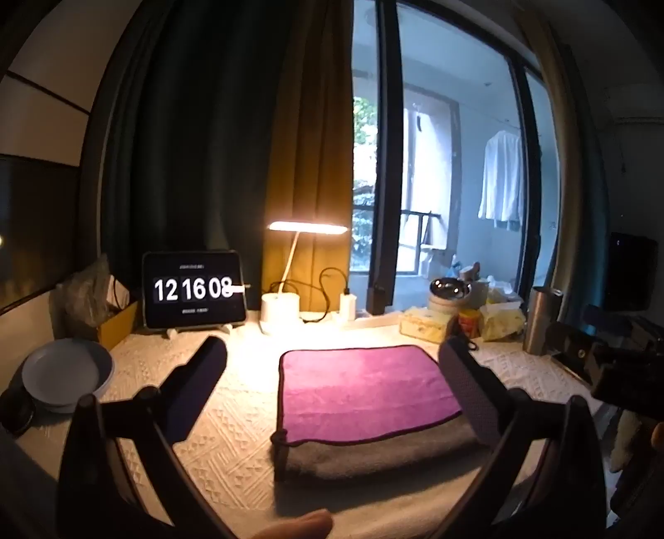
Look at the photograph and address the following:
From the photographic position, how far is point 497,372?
0.388 meters

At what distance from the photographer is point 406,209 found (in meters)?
2.566

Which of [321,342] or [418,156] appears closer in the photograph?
[321,342]

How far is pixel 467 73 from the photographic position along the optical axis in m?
1.782

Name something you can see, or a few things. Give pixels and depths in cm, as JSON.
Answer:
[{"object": "white textured table", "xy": [216, 427], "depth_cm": 25.7}, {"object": "lit lamp", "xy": [307, 227], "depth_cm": 46.2}]

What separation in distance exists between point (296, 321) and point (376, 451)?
41.2 centimetres

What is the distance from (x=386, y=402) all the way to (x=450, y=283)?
442 millimetres

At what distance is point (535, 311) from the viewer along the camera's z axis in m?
0.425

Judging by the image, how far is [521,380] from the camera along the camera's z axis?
34.6 centimetres

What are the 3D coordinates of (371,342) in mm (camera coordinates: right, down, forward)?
(93, 167, 549)

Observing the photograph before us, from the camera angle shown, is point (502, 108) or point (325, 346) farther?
point (502, 108)

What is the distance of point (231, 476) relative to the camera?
0.187 metres

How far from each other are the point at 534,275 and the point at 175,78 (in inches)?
66.24

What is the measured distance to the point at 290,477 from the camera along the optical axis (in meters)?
0.183

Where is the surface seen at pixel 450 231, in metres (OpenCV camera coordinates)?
(1.199, -0.369, 2.310)

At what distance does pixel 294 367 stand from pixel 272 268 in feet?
0.959

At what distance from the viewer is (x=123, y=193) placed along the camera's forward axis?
1.527 ft

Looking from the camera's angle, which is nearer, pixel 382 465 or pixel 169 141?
pixel 382 465
